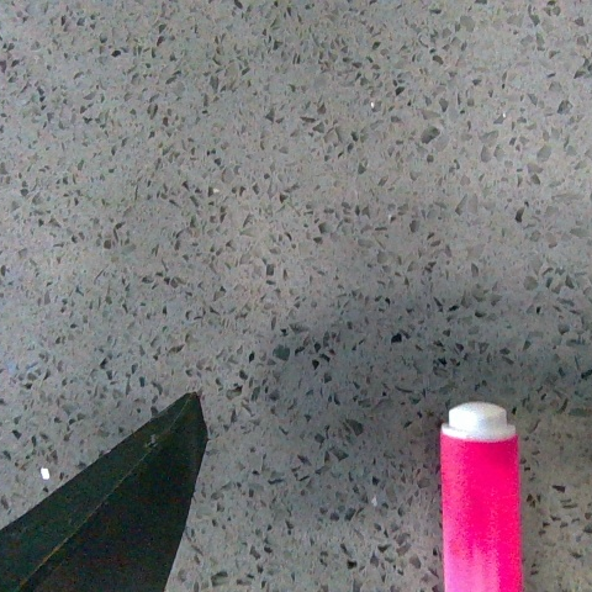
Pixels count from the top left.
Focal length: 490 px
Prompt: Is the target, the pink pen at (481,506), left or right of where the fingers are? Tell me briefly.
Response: Should be right.

